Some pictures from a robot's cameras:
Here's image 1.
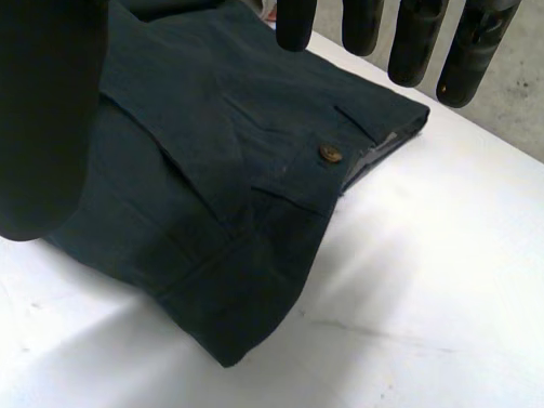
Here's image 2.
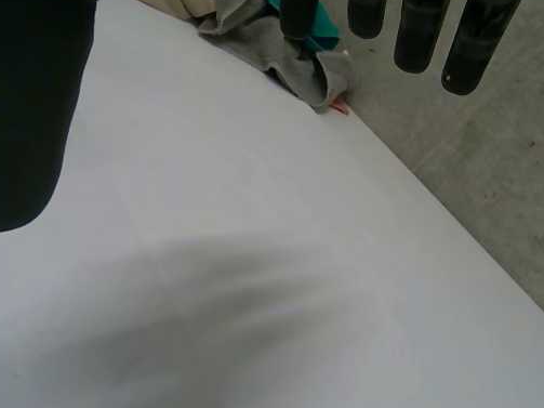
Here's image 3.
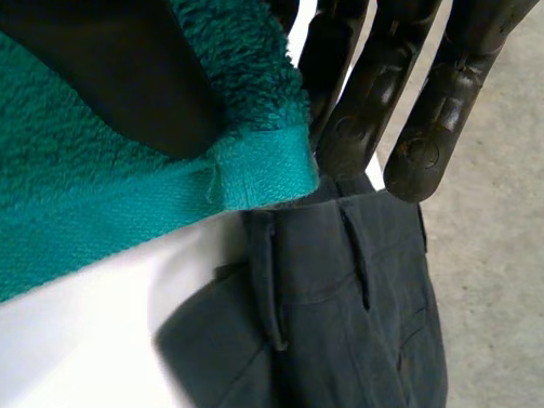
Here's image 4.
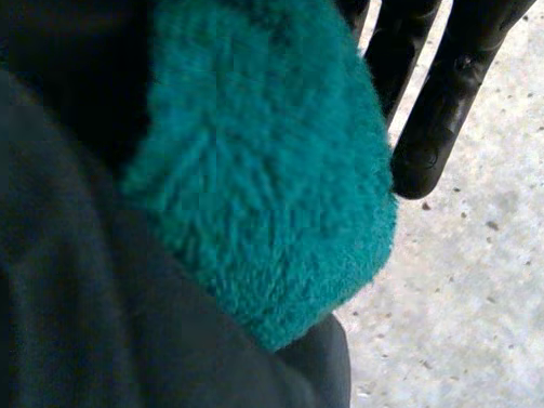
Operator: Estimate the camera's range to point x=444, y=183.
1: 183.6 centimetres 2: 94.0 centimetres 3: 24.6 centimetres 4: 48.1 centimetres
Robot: 4
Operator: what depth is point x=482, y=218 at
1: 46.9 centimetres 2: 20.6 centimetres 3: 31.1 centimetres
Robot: 1
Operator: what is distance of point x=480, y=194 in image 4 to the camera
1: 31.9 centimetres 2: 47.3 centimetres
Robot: 2
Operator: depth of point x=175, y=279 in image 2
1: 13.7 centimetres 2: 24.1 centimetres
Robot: 2
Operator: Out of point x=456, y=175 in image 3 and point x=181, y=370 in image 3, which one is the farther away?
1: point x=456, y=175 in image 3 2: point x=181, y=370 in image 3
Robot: 1
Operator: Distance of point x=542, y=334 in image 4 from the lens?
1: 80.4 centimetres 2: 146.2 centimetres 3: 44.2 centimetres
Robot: 3
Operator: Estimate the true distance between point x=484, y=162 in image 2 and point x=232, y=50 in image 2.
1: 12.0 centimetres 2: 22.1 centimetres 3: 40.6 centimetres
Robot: 3
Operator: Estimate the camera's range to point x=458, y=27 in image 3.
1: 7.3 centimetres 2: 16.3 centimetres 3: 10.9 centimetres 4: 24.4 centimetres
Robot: 3
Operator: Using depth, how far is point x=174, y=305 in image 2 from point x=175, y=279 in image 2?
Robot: 1.8 centimetres
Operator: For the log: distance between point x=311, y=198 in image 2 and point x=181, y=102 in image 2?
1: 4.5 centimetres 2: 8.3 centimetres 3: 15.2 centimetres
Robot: 3
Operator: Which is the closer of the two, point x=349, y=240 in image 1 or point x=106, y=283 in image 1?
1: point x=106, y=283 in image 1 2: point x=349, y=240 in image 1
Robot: 1
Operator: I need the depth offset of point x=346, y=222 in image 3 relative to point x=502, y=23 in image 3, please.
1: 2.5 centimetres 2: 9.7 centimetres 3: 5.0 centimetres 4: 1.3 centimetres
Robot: 2
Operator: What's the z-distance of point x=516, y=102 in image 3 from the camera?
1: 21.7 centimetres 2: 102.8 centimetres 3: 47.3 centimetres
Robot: 3
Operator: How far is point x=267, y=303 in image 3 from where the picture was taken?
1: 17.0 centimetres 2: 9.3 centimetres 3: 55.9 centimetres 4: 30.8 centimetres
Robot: 1
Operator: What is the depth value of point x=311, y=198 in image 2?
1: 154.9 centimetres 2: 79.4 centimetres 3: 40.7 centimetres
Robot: 3
